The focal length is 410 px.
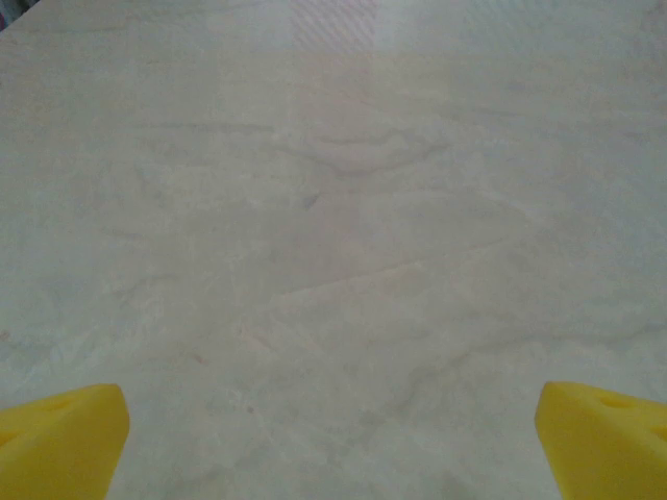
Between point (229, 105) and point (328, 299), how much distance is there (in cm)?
14.9

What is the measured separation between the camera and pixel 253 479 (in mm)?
123

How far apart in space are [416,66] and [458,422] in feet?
0.759

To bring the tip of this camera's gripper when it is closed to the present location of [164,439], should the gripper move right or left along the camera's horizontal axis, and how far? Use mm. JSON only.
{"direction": "left", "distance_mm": 53}

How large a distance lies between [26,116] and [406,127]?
0.225 metres

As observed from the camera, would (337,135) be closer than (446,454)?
No

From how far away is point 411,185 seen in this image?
7.96 inches

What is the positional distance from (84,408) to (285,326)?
0.082 metres

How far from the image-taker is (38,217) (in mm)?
191

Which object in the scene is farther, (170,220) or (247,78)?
(247,78)

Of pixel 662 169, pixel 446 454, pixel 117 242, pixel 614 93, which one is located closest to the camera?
pixel 446 454

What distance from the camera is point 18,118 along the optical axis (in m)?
0.241

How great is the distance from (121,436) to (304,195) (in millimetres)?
132

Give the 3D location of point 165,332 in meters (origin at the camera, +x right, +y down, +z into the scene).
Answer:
(-0.061, 0.031, 0.153)

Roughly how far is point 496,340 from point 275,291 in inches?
3.40

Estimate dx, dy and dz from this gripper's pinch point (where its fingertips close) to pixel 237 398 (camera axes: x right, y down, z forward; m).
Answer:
(-0.031, 0.015, 0.045)

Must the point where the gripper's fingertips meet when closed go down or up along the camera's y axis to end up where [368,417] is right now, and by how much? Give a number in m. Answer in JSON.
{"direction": "down", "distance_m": 0.019}

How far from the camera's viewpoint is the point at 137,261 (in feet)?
0.572

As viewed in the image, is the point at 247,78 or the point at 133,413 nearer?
the point at 133,413

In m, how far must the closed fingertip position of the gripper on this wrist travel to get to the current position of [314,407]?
0.047

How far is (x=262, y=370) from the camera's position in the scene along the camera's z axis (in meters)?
0.144

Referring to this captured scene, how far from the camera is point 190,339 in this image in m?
0.152

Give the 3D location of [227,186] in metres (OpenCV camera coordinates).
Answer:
(-0.049, -0.032, 0.203)

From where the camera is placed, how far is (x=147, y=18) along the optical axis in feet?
1.067

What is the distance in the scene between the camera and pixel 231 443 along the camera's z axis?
0.129 m

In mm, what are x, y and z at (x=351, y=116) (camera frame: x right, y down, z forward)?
(14, -79, 239)

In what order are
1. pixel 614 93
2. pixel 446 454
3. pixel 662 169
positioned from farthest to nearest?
1. pixel 614 93
2. pixel 662 169
3. pixel 446 454
